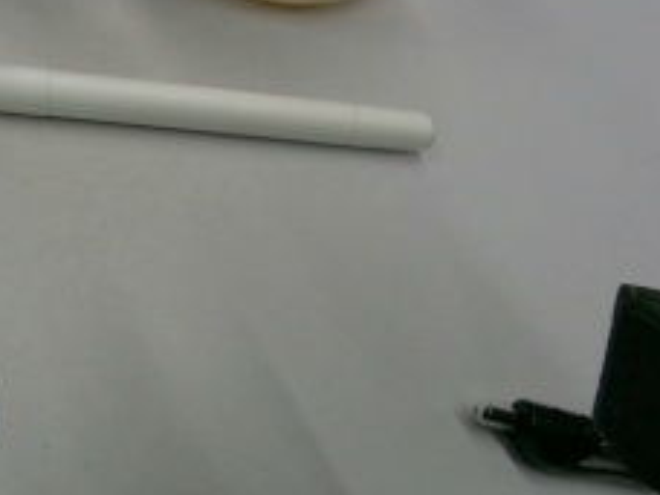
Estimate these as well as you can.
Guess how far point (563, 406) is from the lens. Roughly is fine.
It's roughly 18 cm from the lens.
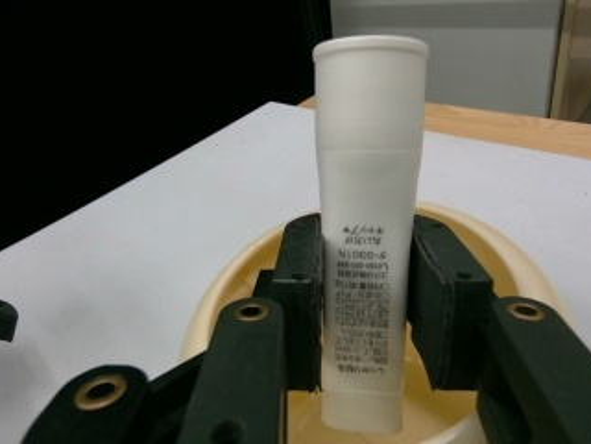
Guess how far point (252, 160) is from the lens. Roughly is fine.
It's roughly 40 cm from the lens.
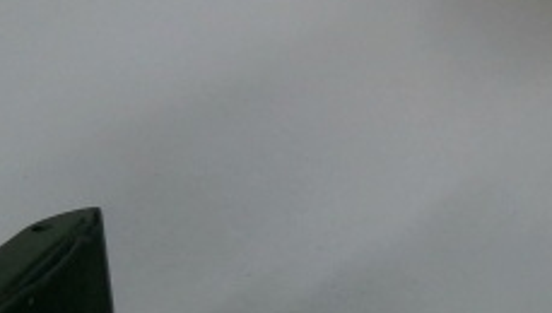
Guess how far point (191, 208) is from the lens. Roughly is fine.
It's roughly 15 cm from the lens.
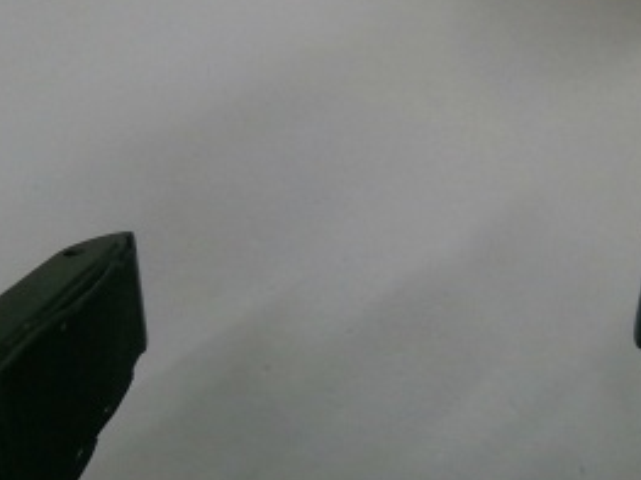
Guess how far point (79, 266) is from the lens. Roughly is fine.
It's roughly 8 cm from the lens.
